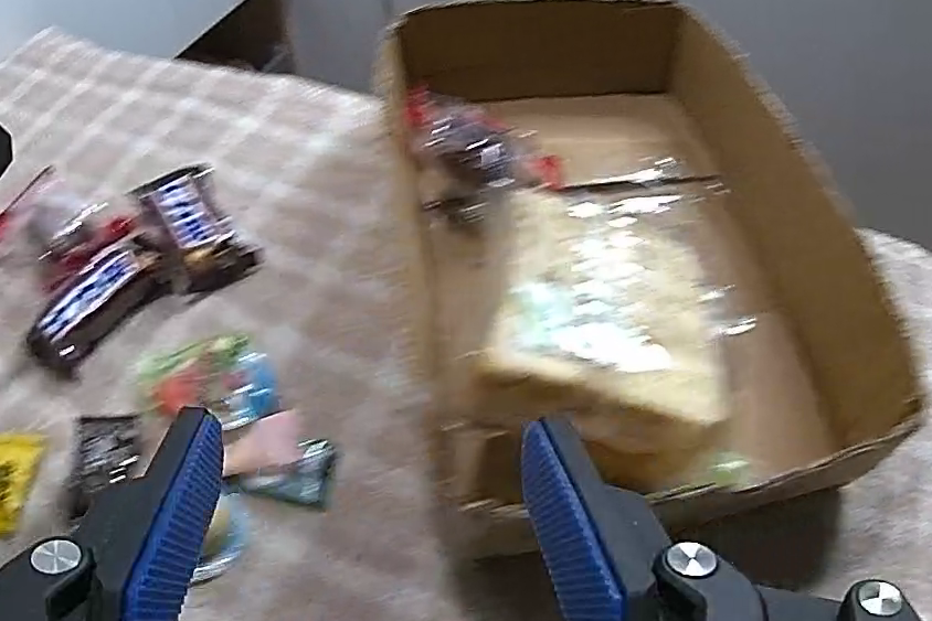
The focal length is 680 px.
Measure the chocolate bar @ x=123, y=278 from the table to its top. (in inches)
~0.7 in.
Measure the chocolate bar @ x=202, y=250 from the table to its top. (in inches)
~0.8 in.
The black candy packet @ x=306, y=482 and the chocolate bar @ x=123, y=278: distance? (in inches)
~4.9 in.
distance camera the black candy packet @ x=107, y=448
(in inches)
~9.4 in.
